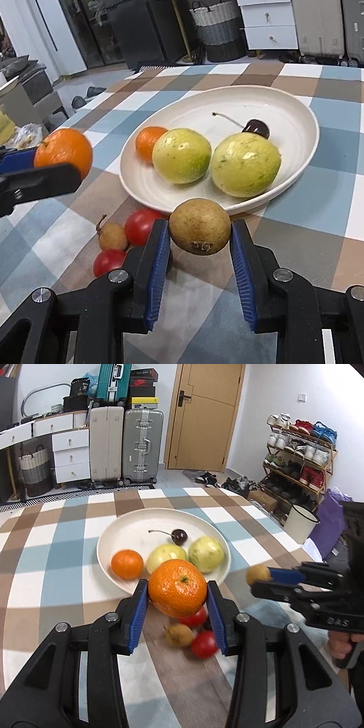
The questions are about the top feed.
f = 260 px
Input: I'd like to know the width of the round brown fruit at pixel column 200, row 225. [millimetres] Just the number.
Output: 29
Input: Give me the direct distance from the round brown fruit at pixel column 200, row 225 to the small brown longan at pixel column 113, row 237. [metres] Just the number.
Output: 0.104
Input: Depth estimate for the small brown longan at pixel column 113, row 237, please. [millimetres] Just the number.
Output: 187
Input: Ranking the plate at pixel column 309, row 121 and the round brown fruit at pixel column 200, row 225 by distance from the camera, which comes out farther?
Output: plate
